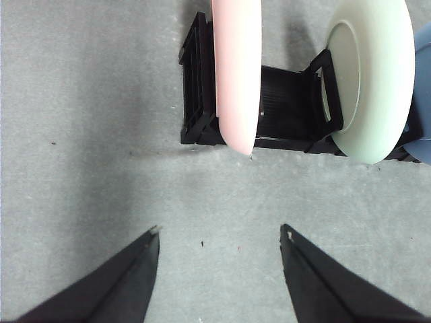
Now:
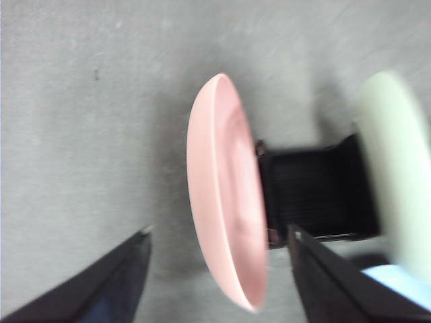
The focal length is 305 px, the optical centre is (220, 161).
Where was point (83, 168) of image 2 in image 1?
[59, 38]
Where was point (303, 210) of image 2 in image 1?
[274, 119]
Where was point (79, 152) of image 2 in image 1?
[57, 22]
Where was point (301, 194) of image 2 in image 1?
[273, 106]
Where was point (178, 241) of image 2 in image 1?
[158, 126]
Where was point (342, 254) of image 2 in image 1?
[303, 162]
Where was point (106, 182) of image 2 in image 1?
[84, 57]
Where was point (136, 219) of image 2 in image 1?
[115, 98]
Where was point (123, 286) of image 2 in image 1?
on the gripper
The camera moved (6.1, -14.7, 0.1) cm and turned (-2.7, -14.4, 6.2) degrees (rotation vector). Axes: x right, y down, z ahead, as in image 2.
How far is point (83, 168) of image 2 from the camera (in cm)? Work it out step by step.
Same point in image 1: (59, 38)
Lens distortion: small
With the camera's turn undone = (59, 38) rotated by (2.7, 14.4, -6.2) degrees = (134, 47)
Shift in y = 47 - 168 = -121 px
Pixels from centre = 47 - 161 = -114 px
Depth = (focal length * move down - pixels from centre * move ahead) / shift = (305 * (-14.7) - (-114) * 0.1) / (-121) = (-4483.5 - (-11.4)) / (-121) = -4472.1 / (-121) = 37.0 cm
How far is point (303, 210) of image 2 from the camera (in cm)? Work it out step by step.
Same point in image 1: (274, 119)
Lens distortion: small
With the camera's turn undone = (274, 119) rotated by (2.7, 14.4, -6.2) degrees = (353, 90)
Shift in y = 90 - 210 = -120 px
Pixels from centre = 90 - 161 = -71 px
Depth = (focal length * move down - pixels from centre * move ahead) / shift = (305 * (-14.7) - (-71) * 0.1) / (-120) = (-4483.5 - (-7.1)) / (-120) = -4476.4 / (-120) = 37.3 cm
